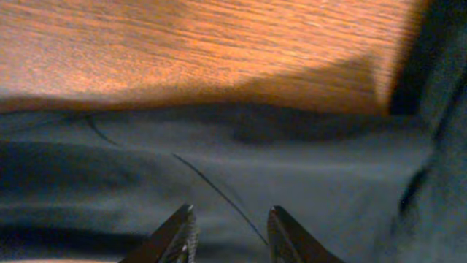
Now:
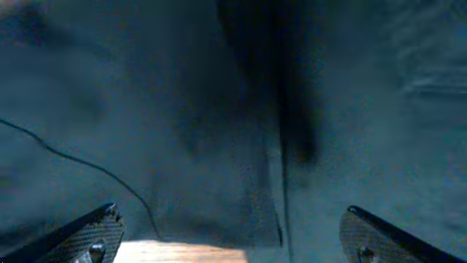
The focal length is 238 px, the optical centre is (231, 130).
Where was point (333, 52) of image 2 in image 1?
[463, 149]
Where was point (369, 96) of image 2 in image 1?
out of view
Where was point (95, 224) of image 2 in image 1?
on the gripper
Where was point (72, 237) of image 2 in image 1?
on the gripper
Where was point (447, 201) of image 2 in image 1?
out of view
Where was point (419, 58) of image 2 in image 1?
out of view
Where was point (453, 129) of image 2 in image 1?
out of view
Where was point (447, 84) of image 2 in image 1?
out of view
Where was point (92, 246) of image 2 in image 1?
on the gripper
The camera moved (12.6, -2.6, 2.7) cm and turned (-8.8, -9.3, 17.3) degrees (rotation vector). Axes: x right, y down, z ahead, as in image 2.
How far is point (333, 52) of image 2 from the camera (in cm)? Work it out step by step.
Match in image 1: (463, 149)
Lens distortion: small
With the camera's turn undone = (463, 149) rotated by (8.8, 9.3, -17.3) degrees = (548, 20)
Shift in x = 548 − 333 = 215 px
Pixels from centre = 548 − 231 = 317 px
Depth = (focal length × move right − pixels from centre × move ahead) ÷ shift = (238 × 12.6 − 317 × 2.7) ÷ 215 = (2998.8 − 855.9) ÷ 215 = 2142.9 ÷ 215 = 10.0 cm
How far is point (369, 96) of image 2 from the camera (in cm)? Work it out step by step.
Match in image 1: out of view, so can't triangulate
Estimated depth ≈ 10.4 cm
